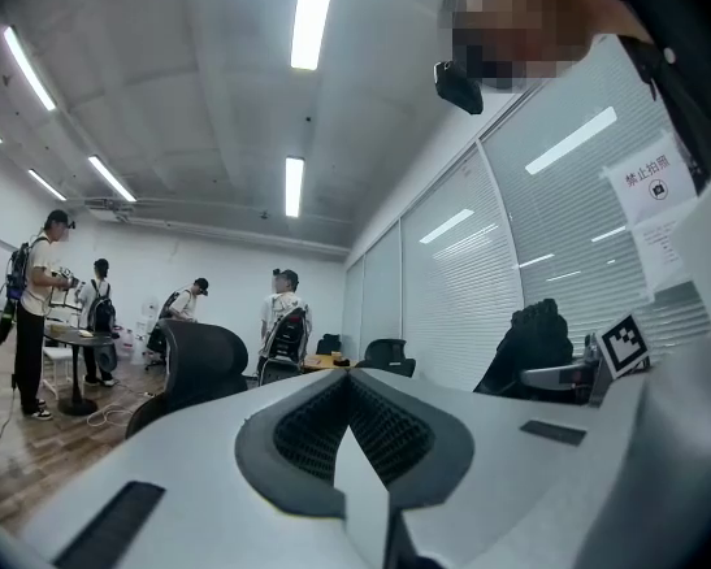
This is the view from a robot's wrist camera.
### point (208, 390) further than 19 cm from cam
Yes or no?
yes

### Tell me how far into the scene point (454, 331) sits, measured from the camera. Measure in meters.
1.164

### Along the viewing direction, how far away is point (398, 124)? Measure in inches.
74.8

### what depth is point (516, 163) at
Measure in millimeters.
741

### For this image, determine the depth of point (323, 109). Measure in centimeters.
180.0

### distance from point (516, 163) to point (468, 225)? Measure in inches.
18.1

